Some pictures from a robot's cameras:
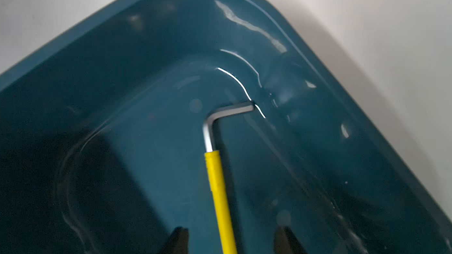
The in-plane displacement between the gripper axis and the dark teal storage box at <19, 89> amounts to 8.6 centimeters to the left and 5.7 centimeters up.
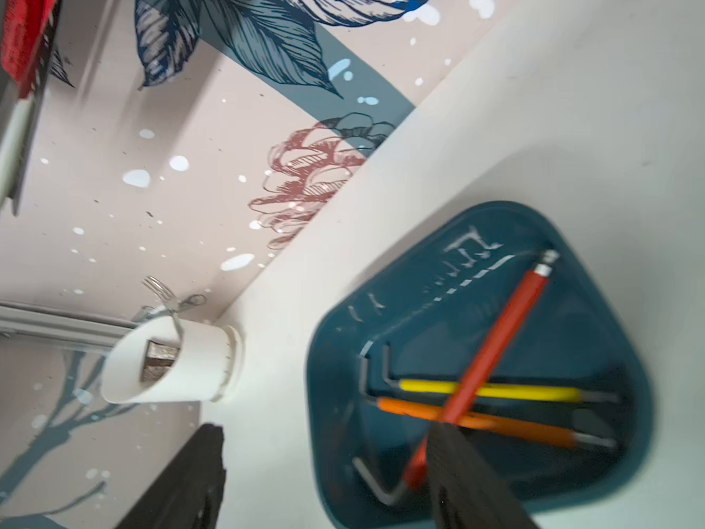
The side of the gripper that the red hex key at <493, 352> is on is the right.
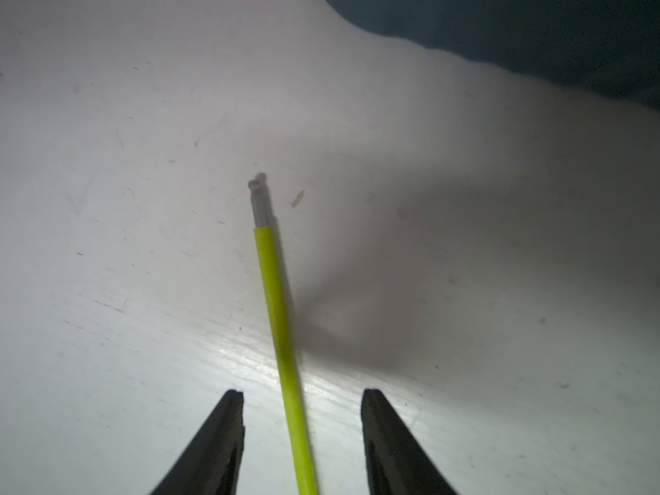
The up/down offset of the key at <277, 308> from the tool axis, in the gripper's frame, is 1.2 centimeters up.
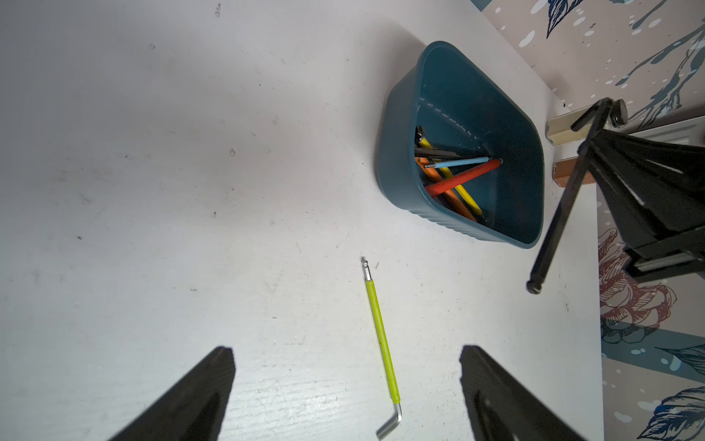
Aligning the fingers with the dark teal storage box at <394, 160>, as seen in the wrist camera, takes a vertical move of 2.5 centimeters up.
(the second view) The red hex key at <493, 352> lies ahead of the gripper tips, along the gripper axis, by 12.9 centimeters.
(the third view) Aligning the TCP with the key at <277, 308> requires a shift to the left.
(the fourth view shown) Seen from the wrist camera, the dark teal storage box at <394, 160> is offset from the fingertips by 4.3 centimeters to the right.
